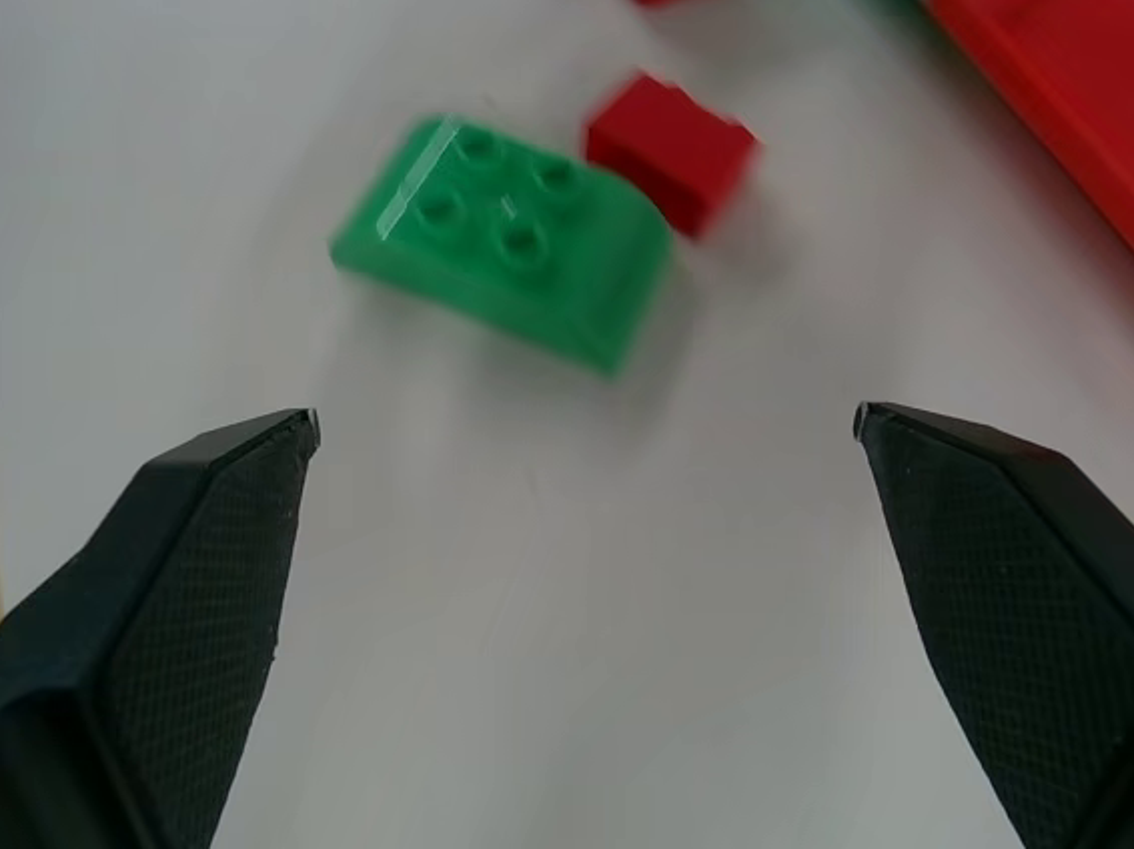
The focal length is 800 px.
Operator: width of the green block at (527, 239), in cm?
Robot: 3.4 cm.
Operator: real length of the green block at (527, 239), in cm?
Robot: 6.0 cm.
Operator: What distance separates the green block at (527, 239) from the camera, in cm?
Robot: 14.7 cm.
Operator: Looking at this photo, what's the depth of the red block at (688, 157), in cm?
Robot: 15.6 cm.
